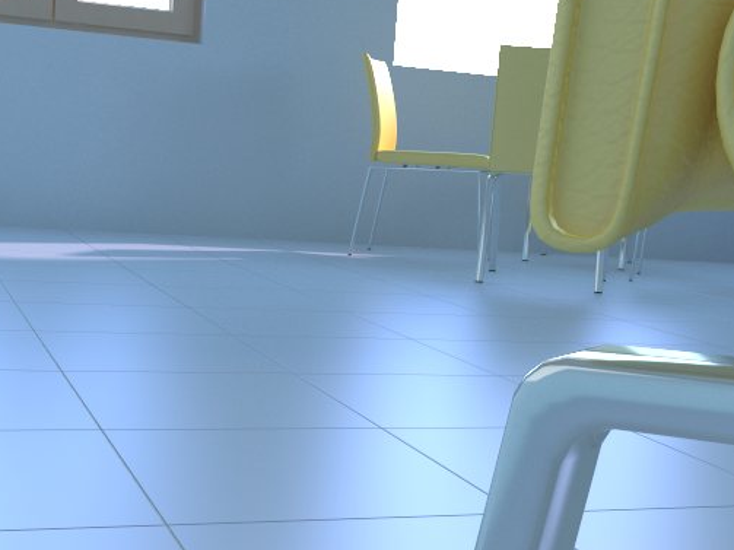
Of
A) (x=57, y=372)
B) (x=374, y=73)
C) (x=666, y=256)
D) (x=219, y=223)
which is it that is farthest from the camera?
(x=666, y=256)

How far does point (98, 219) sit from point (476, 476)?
3541 millimetres

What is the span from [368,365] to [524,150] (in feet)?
5.88

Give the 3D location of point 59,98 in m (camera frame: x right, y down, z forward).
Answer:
(-1.10, -0.63, 4.67)

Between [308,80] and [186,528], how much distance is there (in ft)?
12.9

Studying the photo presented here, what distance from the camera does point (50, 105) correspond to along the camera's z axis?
184 inches

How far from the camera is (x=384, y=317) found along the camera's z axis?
2812mm

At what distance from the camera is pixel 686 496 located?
4.60ft

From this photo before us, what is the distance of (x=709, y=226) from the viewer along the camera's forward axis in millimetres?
5669

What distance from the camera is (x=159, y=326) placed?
7.95 feet

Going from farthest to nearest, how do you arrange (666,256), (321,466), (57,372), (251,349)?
(666,256) > (251,349) > (57,372) > (321,466)

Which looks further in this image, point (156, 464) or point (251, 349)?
point (251, 349)

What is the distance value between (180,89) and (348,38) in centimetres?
69

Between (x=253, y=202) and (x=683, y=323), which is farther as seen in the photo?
(x=253, y=202)

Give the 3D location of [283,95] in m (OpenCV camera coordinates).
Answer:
(-0.32, -0.68, 4.95)

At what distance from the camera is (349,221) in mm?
5097

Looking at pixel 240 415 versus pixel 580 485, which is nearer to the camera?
pixel 580 485

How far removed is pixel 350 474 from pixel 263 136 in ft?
11.9

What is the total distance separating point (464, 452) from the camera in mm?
1541

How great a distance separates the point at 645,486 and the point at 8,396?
82cm

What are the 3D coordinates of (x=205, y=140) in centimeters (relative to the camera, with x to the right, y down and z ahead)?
(-61, -50, 487)

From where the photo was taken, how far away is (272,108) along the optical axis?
16.2ft

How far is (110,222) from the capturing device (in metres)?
4.78
